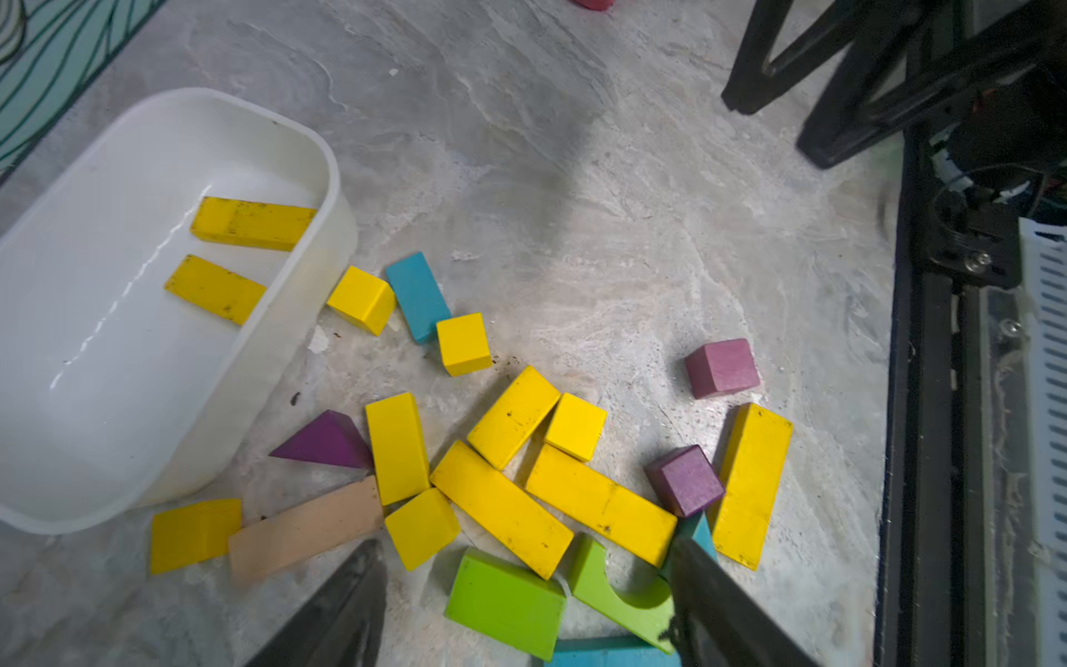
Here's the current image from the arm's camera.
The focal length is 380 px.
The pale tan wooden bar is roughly 3.0 cm across.
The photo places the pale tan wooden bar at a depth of 22.1 cm.
